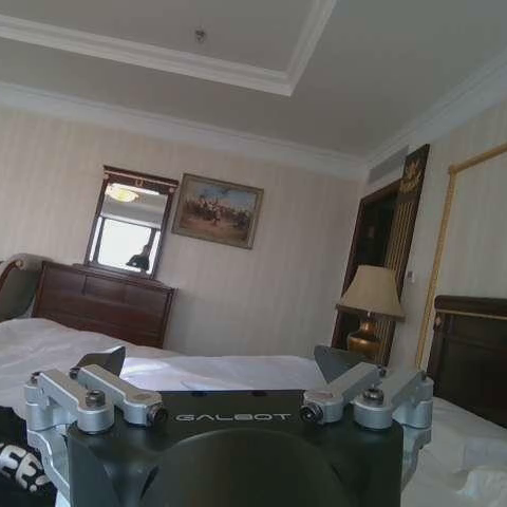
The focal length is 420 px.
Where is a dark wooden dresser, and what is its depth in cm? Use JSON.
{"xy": [123, 306], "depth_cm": 340.6}
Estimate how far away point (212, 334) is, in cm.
383.6
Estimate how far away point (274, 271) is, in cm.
387.0
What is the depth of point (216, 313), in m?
3.85
